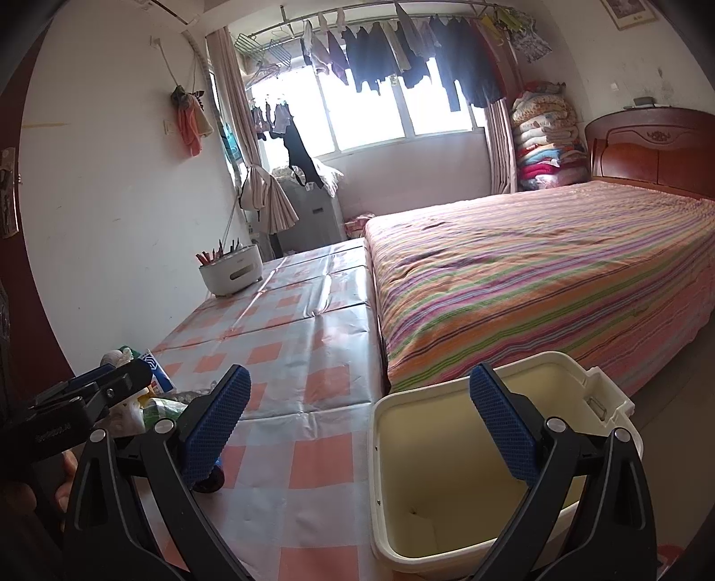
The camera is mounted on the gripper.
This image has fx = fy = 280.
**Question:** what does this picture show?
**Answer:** a gripper's view of a bedroom with a striped bed, a checkered covered surface, an open cream bin and laundry hanging by the window.

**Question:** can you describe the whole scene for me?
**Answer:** it's a bedroom with a bright window at the back and clothes hanging from a rail in front of it. a bed with a colorful striped cover and a wooden headboard is on the right, with a tall stack of folded bedding beside it. on the left is a surface with a shiny checkered cover holding a white container of pens and some clutter, and an open cream bin sits in front.

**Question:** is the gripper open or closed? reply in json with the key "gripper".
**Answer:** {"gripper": "open"}

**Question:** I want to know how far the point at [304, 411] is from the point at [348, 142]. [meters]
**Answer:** approx. 2.77m

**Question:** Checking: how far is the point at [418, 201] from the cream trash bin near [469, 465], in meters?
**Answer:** approx. 2.72m

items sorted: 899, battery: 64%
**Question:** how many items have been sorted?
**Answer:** 899 items

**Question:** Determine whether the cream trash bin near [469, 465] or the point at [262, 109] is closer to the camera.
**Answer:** the cream trash bin near [469, 465]

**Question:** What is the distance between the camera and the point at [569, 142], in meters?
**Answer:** approx. 1.63m

